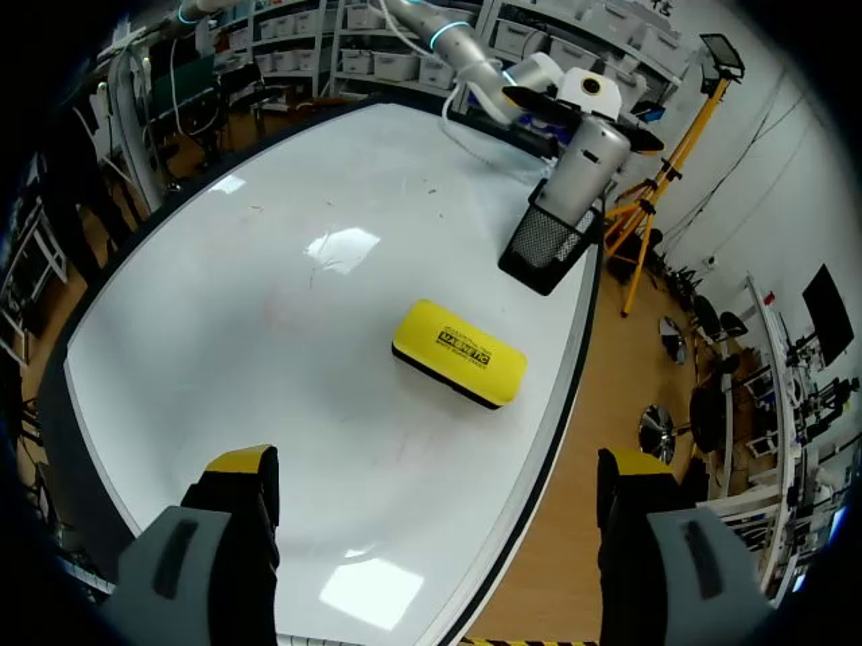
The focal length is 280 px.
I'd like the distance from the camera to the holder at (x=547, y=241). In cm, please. It's 26.2 centimetres away.
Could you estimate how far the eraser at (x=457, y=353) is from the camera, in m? It's roughly 0.225 metres from the lens.
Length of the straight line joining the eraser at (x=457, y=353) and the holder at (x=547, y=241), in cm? roughly 14.8 centimetres
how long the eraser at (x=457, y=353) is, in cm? around 10.9 centimetres
